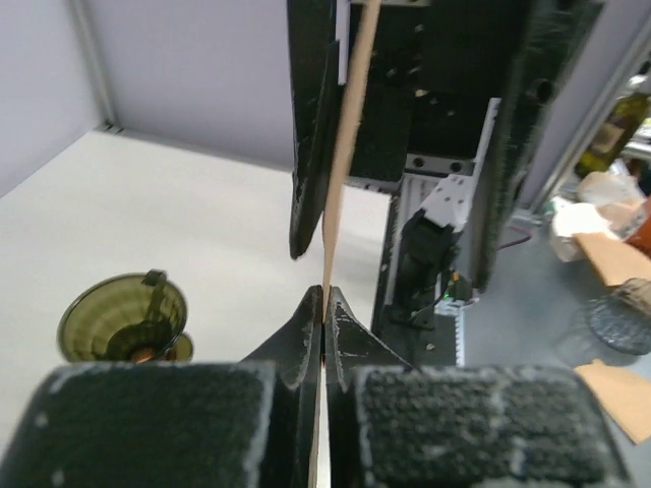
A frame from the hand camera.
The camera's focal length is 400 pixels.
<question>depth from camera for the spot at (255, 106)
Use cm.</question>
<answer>About 86.7 centimetres.</answer>
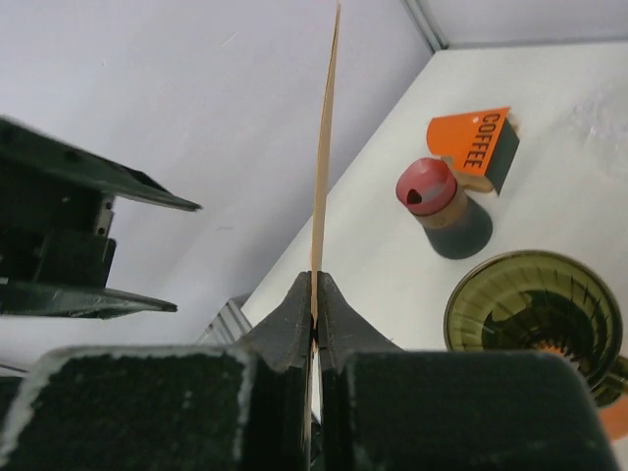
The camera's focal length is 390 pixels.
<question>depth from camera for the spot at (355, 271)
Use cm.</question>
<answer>About 65.0 centimetres.</answer>
